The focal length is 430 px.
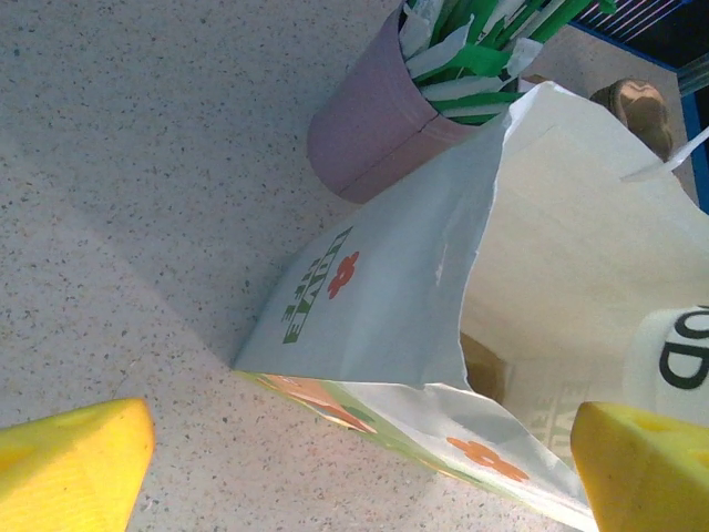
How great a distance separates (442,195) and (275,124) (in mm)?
269

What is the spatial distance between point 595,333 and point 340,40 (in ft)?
1.171

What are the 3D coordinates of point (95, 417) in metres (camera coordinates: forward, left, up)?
(0.080, 0.048, -0.028)

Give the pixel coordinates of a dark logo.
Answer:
[676,366]

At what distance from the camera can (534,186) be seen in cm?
19.2

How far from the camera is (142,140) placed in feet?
1.094

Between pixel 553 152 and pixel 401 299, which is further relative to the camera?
pixel 553 152

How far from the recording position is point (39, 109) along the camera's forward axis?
0.307 metres

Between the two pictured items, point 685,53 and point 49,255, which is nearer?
point 49,255

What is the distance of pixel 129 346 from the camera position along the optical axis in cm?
30.4

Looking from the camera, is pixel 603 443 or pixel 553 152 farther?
pixel 553 152

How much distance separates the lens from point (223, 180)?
0.356 m

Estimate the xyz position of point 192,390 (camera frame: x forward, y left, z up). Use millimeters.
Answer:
(317, 120, -92)

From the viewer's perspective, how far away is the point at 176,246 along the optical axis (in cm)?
33.1

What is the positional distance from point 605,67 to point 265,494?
0.719 meters

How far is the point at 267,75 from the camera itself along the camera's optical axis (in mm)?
391

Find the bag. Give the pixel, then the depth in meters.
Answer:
(388, 288), 0.155 meters

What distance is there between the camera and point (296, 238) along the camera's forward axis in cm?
37.4

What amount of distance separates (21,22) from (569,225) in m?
0.395
